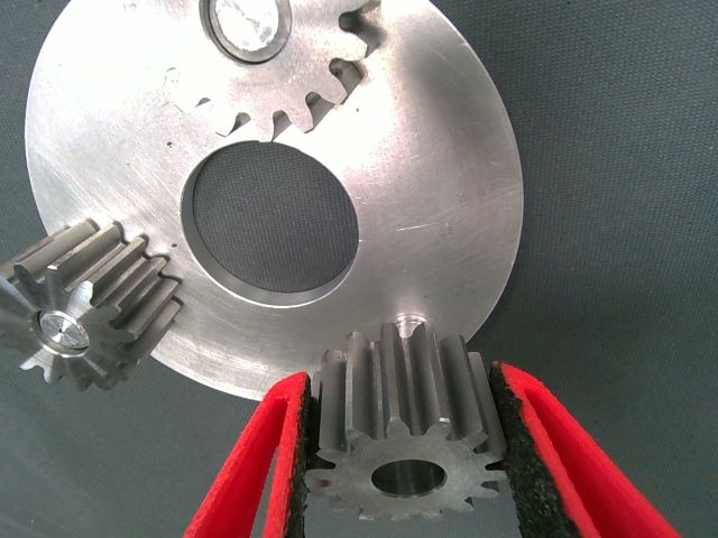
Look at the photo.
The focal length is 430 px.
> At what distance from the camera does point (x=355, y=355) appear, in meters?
approximately 0.092 m
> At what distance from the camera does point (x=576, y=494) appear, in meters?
approximately 0.063 m
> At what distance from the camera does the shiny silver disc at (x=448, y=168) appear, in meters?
approximately 0.106 m
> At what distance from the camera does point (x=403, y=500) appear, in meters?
approximately 0.093 m
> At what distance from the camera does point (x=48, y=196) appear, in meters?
approximately 0.114 m
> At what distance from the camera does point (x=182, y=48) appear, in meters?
approximately 0.076 m
